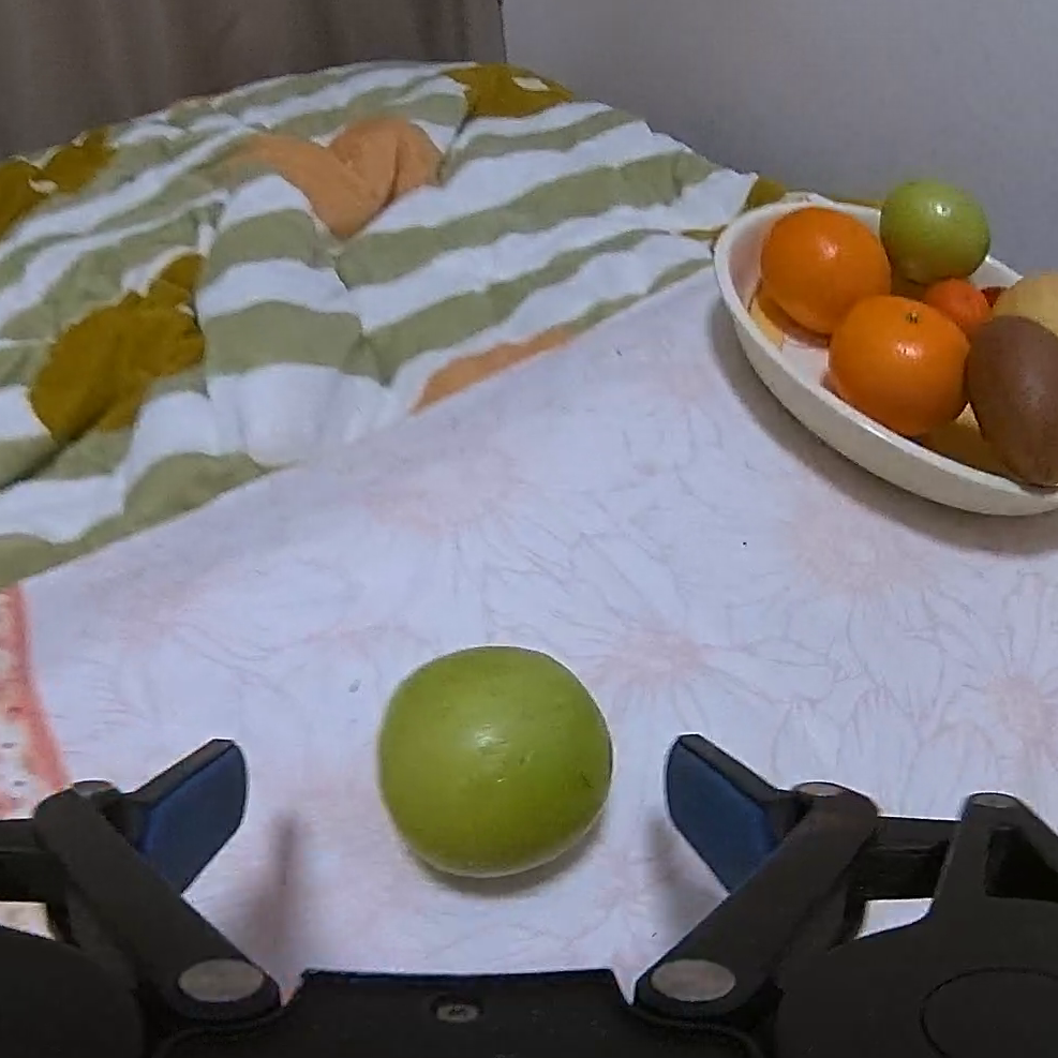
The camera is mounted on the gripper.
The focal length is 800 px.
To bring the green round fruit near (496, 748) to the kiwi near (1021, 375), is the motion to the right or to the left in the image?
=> right
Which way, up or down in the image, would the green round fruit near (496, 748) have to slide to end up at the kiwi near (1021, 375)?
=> up
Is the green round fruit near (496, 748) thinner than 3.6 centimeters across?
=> no
